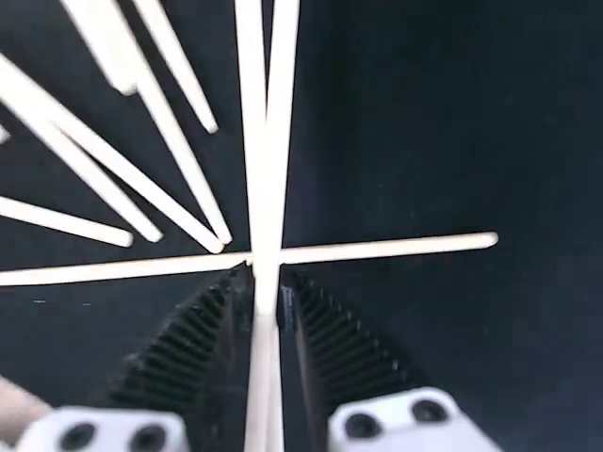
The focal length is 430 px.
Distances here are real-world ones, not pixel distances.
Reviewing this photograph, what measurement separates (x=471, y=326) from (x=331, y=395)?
127 millimetres

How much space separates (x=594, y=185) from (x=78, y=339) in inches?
8.37

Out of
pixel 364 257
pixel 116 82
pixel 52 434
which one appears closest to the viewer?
pixel 52 434

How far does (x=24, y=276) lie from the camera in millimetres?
155

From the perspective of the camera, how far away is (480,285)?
0.601ft

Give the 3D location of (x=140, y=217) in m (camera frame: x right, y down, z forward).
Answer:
(-0.055, -0.001, 0.152)

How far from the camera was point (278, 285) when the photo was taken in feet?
0.425

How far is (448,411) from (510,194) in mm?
117

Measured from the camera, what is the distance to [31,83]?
131mm

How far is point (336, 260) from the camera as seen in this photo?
0.170 meters

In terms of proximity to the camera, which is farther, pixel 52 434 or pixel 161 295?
pixel 161 295

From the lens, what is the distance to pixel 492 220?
17.2 centimetres

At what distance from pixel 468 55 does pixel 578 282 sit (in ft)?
0.378

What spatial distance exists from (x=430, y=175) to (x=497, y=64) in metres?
0.044

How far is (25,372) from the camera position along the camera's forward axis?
16.9 cm

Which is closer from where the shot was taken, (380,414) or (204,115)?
(380,414)

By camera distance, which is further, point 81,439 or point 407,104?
point 407,104

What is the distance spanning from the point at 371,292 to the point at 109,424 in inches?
4.82

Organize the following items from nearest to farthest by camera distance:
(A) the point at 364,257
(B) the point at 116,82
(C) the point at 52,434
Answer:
(C) the point at 52,434
(B) the point at 116,82
(A) the point at 364,257

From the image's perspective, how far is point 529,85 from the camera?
0.153 m

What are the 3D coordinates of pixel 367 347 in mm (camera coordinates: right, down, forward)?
(16, 29, 97)

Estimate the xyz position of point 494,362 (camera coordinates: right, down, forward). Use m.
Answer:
(0.092, 0.066, 0.200)

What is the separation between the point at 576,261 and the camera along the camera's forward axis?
0.607 feet
